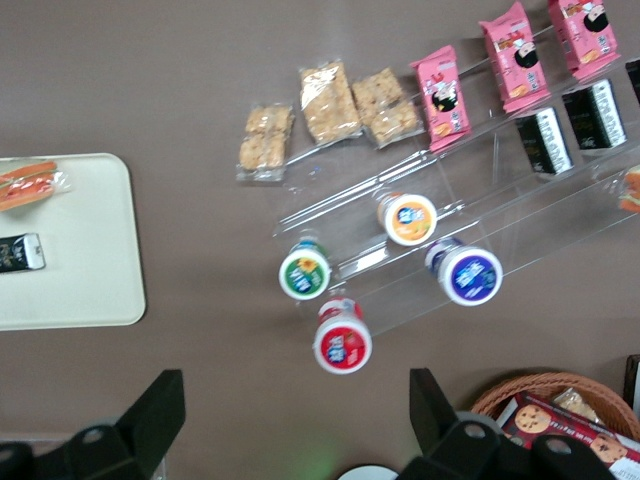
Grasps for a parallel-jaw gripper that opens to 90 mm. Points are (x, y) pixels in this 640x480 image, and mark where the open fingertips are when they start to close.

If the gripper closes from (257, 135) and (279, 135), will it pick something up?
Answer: No

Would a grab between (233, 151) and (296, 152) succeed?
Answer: Yes

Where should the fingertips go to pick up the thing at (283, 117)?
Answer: [[237, 139], [295, 147]]

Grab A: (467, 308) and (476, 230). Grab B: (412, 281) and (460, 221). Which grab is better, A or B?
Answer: A

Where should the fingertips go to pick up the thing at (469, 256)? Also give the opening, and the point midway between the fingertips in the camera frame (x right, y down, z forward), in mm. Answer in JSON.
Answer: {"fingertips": [[439, 299], [484, 238]], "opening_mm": 77, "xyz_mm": [139, 29, 389]}

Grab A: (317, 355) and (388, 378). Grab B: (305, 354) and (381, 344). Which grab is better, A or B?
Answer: B

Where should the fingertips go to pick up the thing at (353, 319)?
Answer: [[305, 338], [378, 332]]

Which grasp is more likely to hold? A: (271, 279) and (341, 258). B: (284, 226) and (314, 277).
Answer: A

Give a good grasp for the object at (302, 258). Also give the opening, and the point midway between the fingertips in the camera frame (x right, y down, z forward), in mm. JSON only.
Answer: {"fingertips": [[280, 292], [331, 246]], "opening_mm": 82, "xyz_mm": [-22, 34, 455]}

